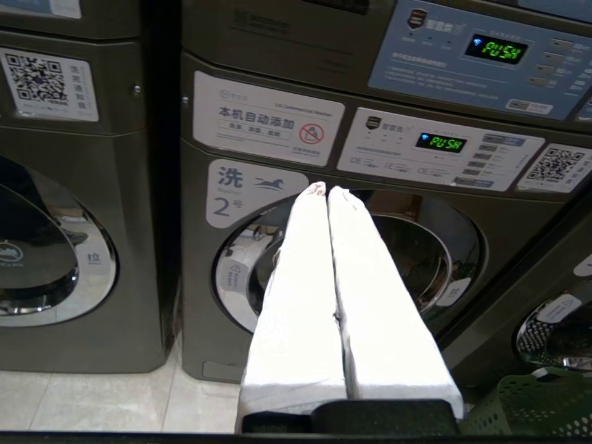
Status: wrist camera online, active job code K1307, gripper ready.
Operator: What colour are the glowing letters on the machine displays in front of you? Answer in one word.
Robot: Green
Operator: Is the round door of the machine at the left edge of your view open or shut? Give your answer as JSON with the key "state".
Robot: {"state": "shut"}
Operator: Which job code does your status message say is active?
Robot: Job code K1307
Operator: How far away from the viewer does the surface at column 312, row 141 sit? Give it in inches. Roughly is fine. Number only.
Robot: 22
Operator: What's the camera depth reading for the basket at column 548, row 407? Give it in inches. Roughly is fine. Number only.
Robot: 48
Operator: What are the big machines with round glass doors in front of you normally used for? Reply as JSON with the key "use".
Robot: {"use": "washing clothes"}
